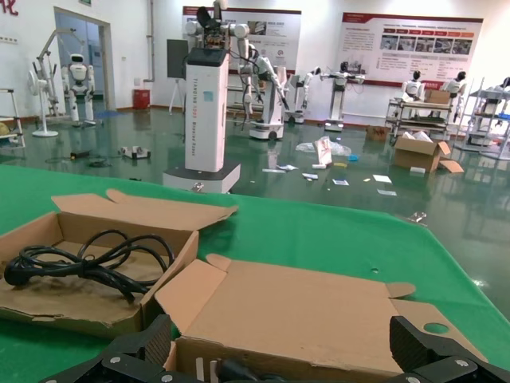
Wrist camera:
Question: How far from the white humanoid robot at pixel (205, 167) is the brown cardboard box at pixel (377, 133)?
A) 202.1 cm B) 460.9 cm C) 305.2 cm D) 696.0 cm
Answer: B) 460.9 cm

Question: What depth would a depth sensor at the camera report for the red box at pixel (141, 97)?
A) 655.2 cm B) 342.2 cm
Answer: A) 655.2 cm

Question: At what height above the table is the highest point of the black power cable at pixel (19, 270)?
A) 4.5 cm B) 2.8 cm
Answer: A) 4.5 cm

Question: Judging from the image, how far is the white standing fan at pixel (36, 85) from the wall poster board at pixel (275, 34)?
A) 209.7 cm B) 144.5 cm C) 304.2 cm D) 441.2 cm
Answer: D) 441.2 cm

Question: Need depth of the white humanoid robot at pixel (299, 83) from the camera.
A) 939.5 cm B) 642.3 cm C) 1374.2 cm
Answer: B) 642.3 cm

